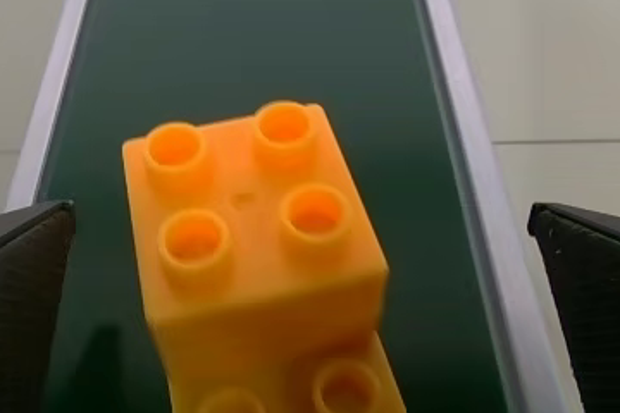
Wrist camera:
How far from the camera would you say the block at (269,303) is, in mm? That's 77 millimetres.
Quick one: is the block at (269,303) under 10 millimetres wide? No
